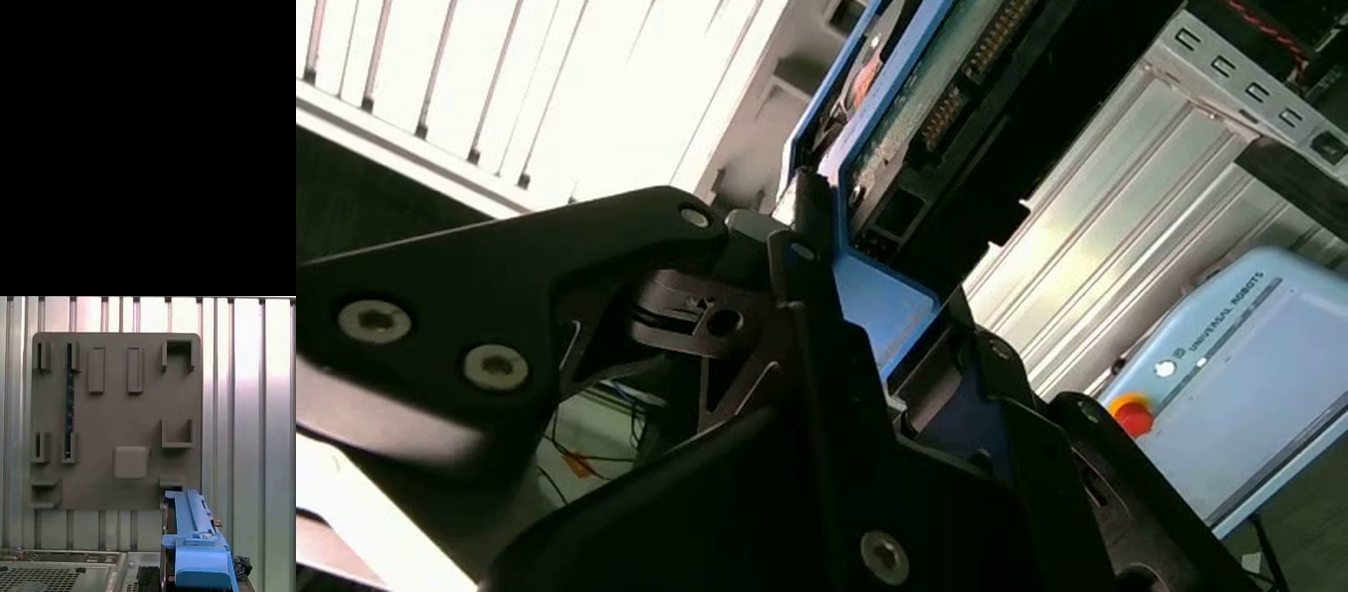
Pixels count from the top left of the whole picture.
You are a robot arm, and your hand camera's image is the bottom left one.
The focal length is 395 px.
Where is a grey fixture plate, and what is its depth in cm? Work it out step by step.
Pixel: (115, 426)
Edges: (115, 508), (118, 333)
Size in pixels = √((118 − 115)² + (508 − 333)²) = 175 px
True size ≈ 21.4 cm
Depth = focal length × true size ÷ size in pixels = 395 × 21.4 ÷ 175 = 48.3 cm
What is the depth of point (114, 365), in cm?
47.7
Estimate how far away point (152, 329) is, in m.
0.490
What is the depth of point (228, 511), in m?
0.487
